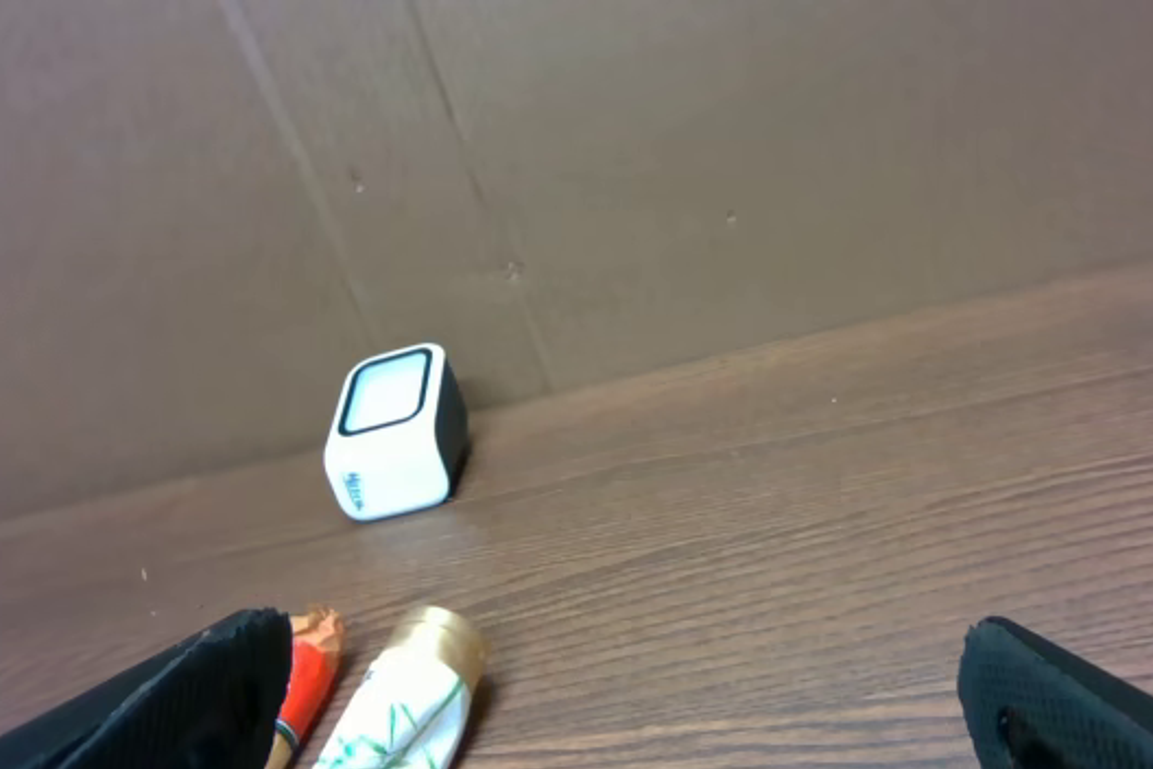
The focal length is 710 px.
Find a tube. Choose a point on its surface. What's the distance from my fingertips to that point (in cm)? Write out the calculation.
Where the fingertips would meet: pixel (623, 650), depth ≈ 9.5 cm
Tube: pixel (391, 746), depth ≈ 28.3 cm
Ahead = object depth - fingertip depth = 28.3 - 9.5 = 18.8 cm
Right of the fingertips ≈ -9.3 cm
Down from the fingertips ≈ 10.8 cm
Distance = sqrt(ahead^2 + right^2 + down^2) = sqrt(18.8^2 + (-9.3)^2 + 10.8^2) = 23.6 cm
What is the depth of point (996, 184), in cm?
56.1
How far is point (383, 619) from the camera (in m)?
0.427
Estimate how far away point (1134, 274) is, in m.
0.551
